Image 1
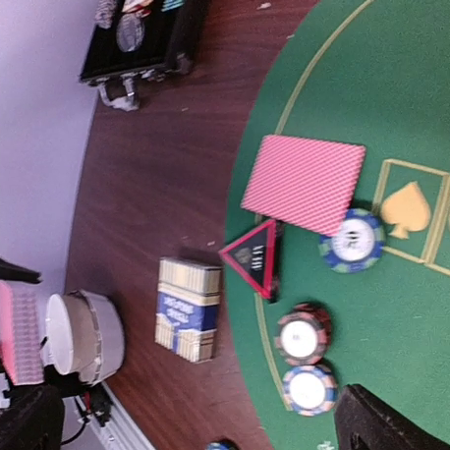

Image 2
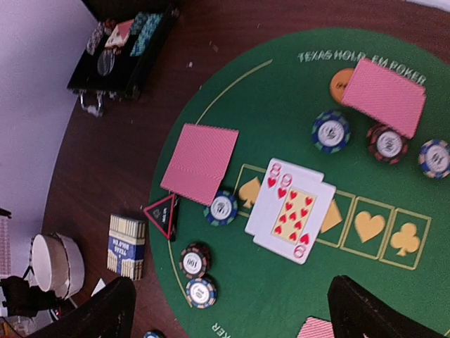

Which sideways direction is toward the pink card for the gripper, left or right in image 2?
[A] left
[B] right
B
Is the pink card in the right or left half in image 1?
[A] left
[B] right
B
